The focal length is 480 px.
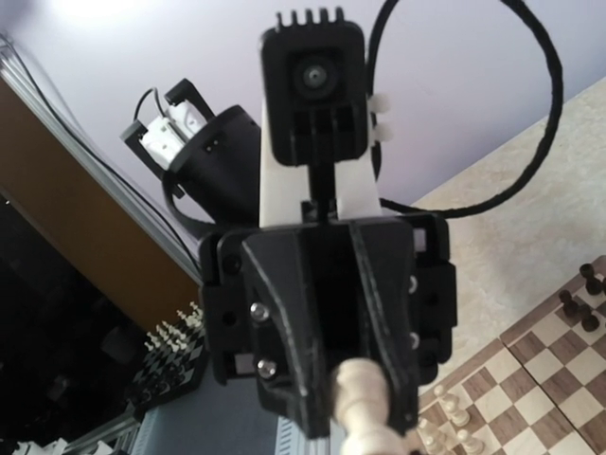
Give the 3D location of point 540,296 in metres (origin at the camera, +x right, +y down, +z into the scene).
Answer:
(0.274, 0.077, 0.511)

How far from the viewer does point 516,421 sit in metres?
0.39

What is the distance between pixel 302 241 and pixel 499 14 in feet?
2.58

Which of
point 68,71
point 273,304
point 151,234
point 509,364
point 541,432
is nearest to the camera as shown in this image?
point 273,304

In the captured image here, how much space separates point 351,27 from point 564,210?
546mm

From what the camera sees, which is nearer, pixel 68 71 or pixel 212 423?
pixel 212 423

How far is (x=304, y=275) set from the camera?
148 mm

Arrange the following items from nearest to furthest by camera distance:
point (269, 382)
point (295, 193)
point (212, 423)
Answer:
point (269, 382), point (295, 193), point (212, 423)

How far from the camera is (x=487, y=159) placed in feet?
2.69

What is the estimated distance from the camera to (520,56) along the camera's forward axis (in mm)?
794

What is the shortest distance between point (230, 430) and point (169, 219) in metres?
0.44

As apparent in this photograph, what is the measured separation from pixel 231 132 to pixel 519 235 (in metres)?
0.49

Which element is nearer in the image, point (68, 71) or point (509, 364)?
point (509, 364)

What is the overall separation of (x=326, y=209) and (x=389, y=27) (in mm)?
685

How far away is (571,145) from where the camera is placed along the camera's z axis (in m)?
0.68

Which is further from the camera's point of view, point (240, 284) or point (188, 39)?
point (188, 39)

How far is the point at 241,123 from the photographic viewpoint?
263mm

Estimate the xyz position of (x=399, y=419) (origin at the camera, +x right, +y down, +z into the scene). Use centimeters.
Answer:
(2.4, 4.5, 10.8)

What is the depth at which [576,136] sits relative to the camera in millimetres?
682

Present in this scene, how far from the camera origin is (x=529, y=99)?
828mm

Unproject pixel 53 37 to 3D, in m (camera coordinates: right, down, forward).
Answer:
(-0.442, -0.343, 0.782)

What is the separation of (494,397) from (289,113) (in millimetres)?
378

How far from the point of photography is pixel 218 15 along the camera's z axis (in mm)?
763
